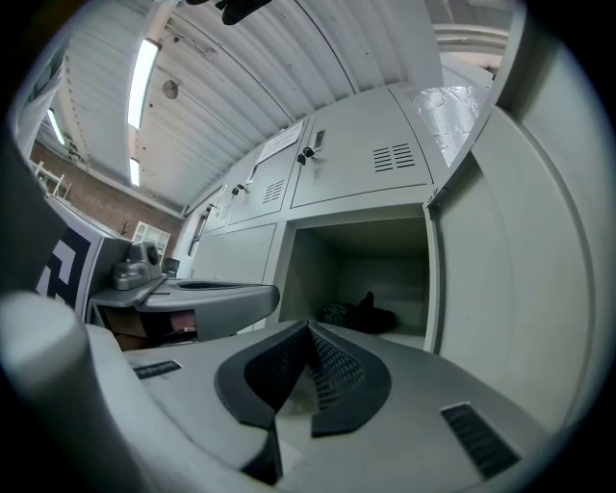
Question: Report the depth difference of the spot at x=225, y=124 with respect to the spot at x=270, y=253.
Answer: 43.0 in.

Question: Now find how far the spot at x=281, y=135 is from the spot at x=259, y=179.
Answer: 9.5 in.

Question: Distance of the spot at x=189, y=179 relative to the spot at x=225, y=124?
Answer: 72.6 in.

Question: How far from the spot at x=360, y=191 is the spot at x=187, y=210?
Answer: 202.2 in.

